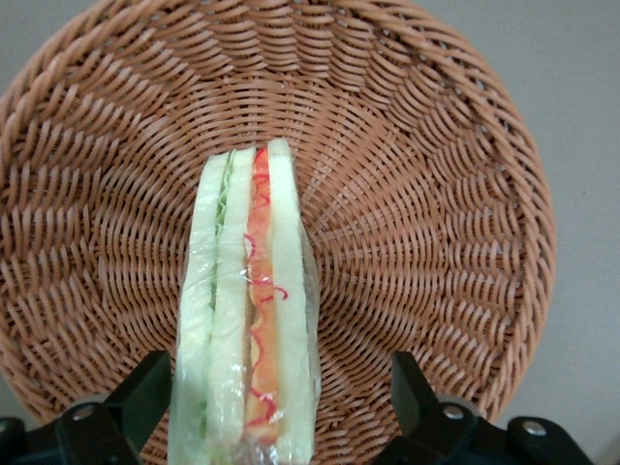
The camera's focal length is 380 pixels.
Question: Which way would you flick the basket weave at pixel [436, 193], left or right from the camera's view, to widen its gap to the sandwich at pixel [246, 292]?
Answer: Right

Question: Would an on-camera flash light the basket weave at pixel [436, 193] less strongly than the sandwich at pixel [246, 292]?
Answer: Yes

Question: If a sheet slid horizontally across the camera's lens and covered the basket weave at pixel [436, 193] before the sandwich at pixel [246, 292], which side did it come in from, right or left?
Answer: Right

